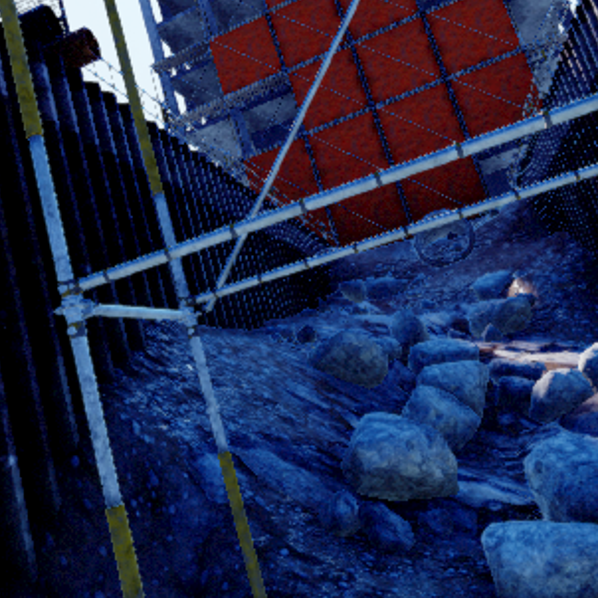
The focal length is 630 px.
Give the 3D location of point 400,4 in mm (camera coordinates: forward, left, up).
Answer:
(34793, -5457, 16260)

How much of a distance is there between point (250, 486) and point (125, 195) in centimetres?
491

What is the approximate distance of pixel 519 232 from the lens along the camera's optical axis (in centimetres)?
2363

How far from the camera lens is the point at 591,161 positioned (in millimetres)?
14806

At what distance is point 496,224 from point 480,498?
19995 millimetres

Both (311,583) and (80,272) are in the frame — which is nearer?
(311,583)

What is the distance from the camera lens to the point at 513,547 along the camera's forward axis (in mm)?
5103

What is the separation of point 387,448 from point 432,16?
33.1 m

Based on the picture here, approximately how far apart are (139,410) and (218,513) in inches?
63.1

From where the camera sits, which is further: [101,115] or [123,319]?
[101,115]

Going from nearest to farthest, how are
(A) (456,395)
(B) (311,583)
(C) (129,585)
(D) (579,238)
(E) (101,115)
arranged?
1. (C) (129,585)
2. (B) (311,583)
3. (E) (101,115)
4. (A) (456,395)
5. (D) (579,238)

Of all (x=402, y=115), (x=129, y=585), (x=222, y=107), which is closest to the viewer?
(x=129, y=585)

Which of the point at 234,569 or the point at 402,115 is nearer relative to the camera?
the point at 234,569

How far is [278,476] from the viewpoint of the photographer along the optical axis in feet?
22.5

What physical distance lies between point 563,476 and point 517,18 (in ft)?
127

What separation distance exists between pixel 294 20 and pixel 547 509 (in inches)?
1393

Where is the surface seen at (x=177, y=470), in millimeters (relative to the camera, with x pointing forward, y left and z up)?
(6510, 1279, -1740)

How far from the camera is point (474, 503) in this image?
686 centimetres

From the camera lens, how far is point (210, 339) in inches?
379

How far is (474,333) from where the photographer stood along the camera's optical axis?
1591 cm

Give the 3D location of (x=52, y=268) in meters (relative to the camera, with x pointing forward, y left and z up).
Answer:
(7.04, 2.87, 0.37)

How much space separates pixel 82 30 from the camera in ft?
28.4

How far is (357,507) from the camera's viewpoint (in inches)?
246
